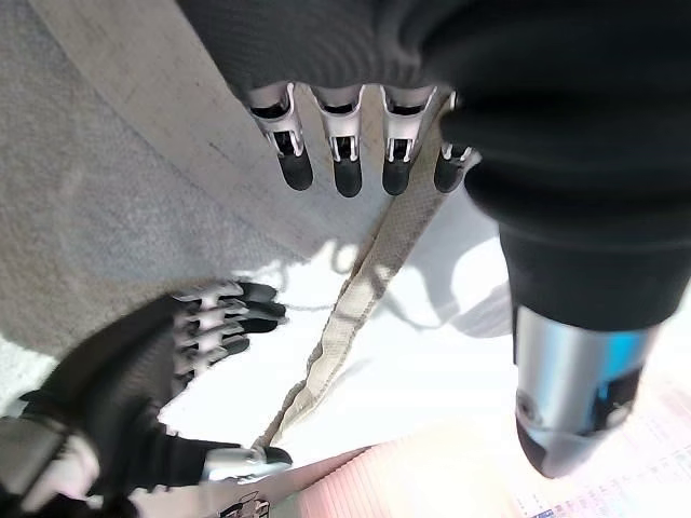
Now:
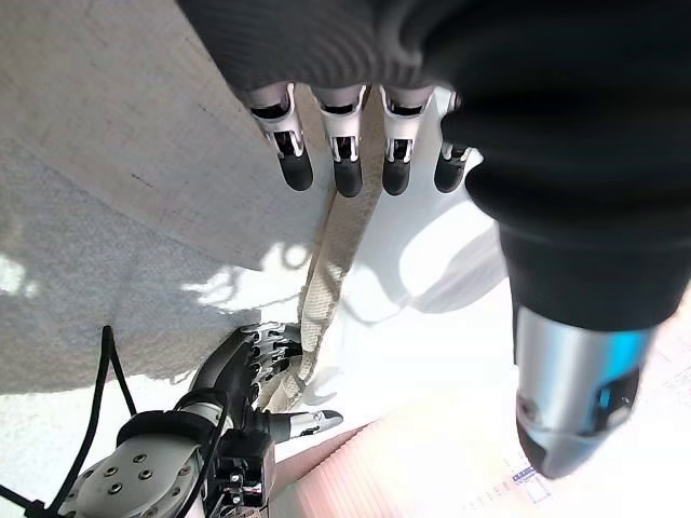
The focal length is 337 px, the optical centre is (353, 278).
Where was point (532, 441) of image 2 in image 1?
on the gripper
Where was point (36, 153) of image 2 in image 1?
[119, 110]
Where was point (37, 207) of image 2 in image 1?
[112, 167]
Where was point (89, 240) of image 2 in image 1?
[157, 207]
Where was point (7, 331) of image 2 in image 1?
[60, 294]
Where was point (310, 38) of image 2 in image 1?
on the gripper
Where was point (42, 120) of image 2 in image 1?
[131, 75]
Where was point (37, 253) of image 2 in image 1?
[104, 215]
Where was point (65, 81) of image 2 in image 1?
[160, 36]
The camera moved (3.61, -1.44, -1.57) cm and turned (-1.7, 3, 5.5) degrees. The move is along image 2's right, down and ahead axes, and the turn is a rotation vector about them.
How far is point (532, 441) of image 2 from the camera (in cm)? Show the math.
Same point in image 1: it moves with the camera, so can't triangulate
Estimated depth ≈ 8.8 cm
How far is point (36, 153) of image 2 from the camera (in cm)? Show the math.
Same point in image 1: (119, 110)
Lens distortion: small
With the camera's turn undone = (119, 110) rotated by (1.7, -3, -5.5) degrees = (71, 116)
Parallax in y = 116 - 153 = -37 px
Pixels from centre = 116 - 278 = -162 px
Depth = (focal length · move down - pixels from centre · move ahead) / parallax = (337 · (-1.44) - (-162) · (-1.57)) / (-37) = (-485.28 - 254.34) / (-37) = -739.62 / (-37) = 20.0 cm
